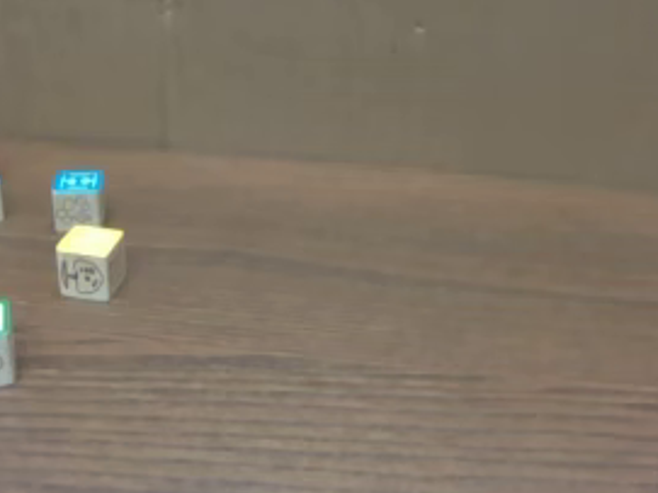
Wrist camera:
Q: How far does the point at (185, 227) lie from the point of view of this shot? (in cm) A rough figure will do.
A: 53 cm
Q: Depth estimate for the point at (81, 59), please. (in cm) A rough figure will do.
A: 61 cm
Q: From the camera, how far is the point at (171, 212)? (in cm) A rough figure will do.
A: 55 cm
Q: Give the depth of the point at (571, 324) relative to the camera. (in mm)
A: 459 mm
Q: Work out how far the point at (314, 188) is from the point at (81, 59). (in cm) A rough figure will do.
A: 21 cm
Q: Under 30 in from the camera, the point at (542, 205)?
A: Yes
